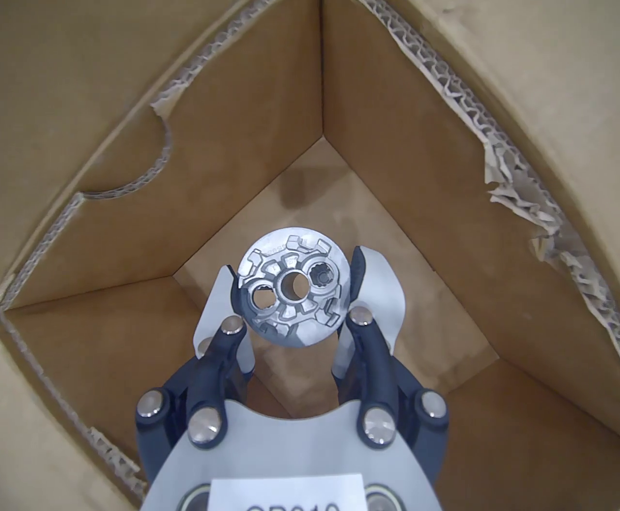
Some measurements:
Q1. Distance of the box seen at (411, 145) from the lens? I need it in cm. Just the number.
A1. 12.8

Q2. Tell me the distance between the camera and the spot at pixel (557, 168). I need it in cm. Just the number.
A2. 7.4

Q3. dist the box seen at (411, 145) to the spot at pixel (425, 353)? I need it in cm. Just the number.
A3. 21.3

Q4. Figure out whether the spot at pixel (419, 227) or the spot at pixel (255, 262) is nearer the camera.
A4. spot at pixel (255, 262)

